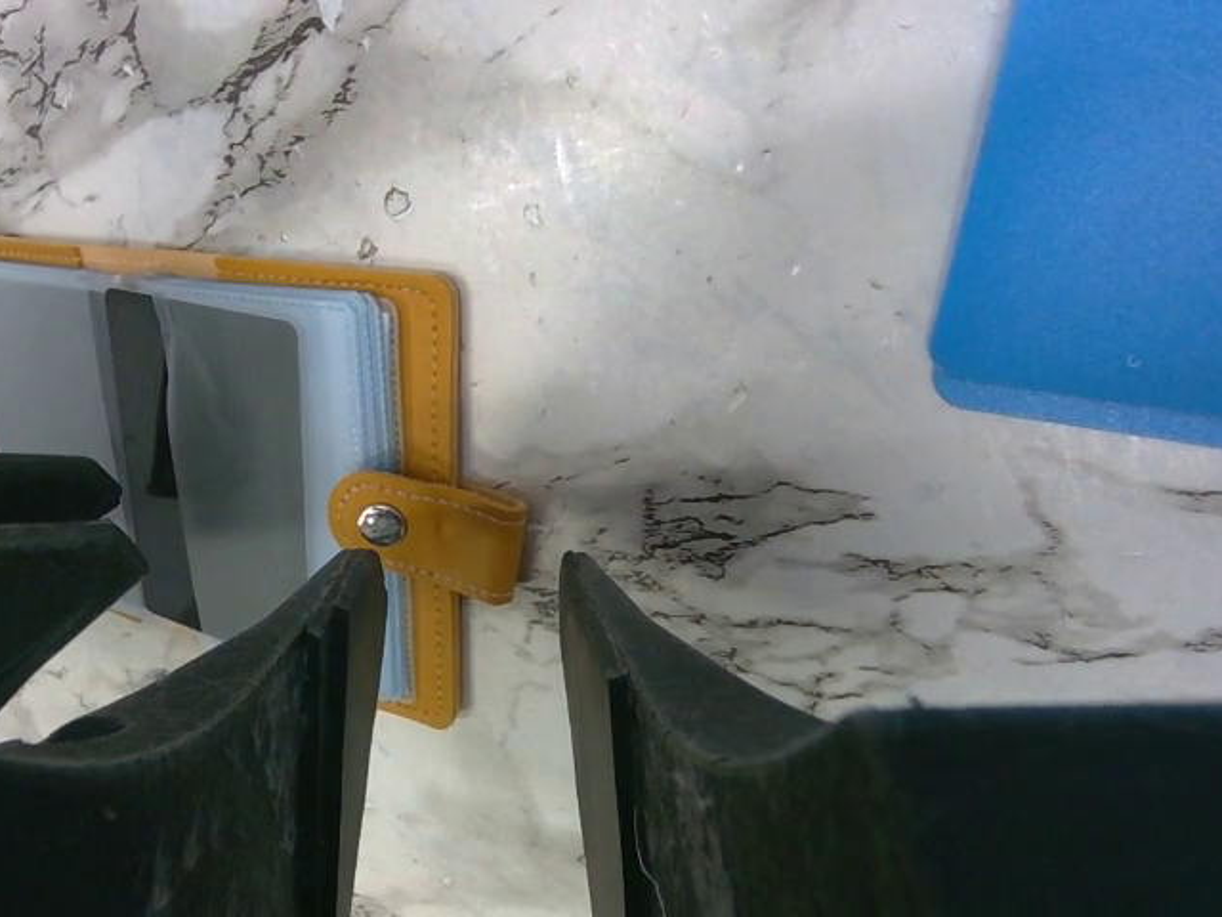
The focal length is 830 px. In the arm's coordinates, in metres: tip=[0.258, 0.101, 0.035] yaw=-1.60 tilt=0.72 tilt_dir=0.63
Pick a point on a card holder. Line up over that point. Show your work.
Card holder: pixel (365, 386)
Going straight down, the gripper lands at: (504, 540)
Offset right in the image ≈ -0.030 m
Offset up in the image ≈ 0.028 m
Image right, in the arm's axes = (cos(yaw), sin(yaw)) = (cos(-1.60), sin(-1.60)) = (-0.029, -1.000)
Image up, in the arm's axes = (-sin(yaw), cos(yaw)) = (1.000, -0.029)
Move = offset right * image right + offset up * image up = -0.030 * (-0.029, -1.000) + 0.028 * (1.000, -0.029) = (0.029, 0.029) m
Target = tip + move = (0.258, 0.101) + (0.029, 0.029) = (0.287, 0.130) m
Distance to move = sqrt(0.029^2 + 0.029^2) = 0.041 m
Lined up already (within 0.02 m)? 0.041 >= 0.02, so no
